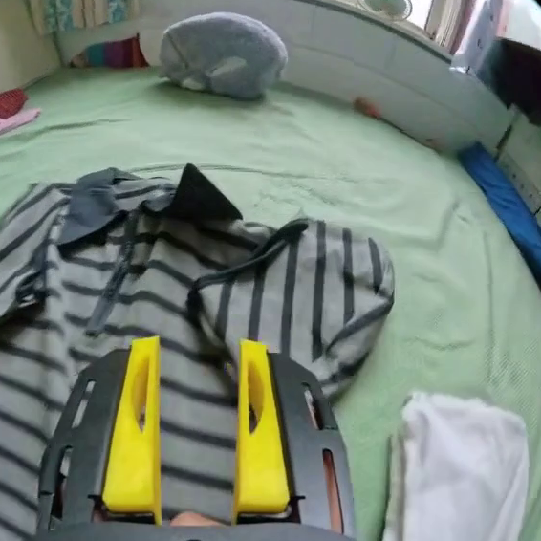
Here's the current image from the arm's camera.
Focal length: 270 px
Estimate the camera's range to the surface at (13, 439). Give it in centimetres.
13.2 centimetres
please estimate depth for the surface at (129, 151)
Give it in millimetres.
465 millimetres
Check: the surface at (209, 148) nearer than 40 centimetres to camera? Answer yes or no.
no
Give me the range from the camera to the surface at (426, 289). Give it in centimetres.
39.5 centimetres
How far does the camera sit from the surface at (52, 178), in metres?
0.379 metres
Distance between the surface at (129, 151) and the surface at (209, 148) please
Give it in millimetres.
158 millimetres
